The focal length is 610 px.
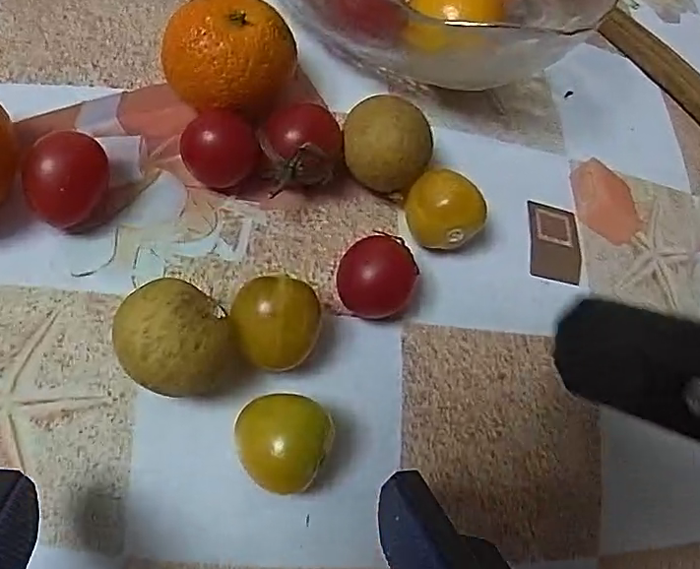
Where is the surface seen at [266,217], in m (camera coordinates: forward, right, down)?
(0.161, -0.022, -0.018)

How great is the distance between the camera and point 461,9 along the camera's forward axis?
0.17 metres

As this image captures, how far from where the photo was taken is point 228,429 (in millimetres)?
140

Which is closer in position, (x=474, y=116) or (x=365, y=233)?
(x=365, y=233)

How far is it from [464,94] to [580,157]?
0.155ft

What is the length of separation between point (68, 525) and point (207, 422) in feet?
0.14

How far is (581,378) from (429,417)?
0.06 metres

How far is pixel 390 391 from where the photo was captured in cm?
15.4

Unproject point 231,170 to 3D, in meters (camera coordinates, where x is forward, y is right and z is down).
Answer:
(0.150, -0.029, -0.029)

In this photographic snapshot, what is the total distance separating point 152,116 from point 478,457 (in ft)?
0.43

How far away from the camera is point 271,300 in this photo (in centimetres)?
13.4

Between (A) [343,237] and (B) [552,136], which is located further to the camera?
(B) [552,136]

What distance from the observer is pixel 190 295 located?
4.93 inches

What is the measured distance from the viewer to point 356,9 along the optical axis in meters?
0.15

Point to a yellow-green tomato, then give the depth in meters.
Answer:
(283, 441), 0.125 meters

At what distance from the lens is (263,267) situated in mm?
156

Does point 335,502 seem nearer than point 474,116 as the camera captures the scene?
Yes

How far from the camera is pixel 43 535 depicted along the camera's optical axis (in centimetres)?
11.8
